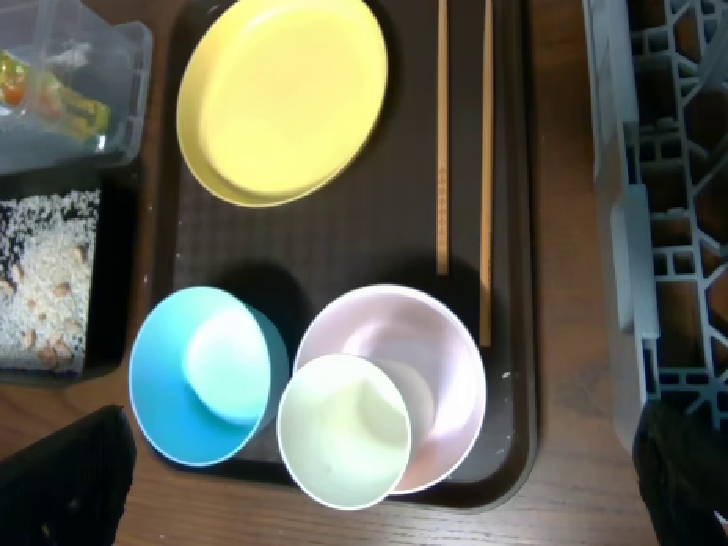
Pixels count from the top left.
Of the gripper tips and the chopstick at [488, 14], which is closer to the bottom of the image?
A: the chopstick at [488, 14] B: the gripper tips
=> B
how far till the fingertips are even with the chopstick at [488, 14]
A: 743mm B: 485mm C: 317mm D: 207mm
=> C
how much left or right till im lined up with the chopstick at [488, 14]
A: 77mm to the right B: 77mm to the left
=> A
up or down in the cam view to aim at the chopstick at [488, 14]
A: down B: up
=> B
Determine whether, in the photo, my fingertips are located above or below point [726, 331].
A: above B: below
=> B
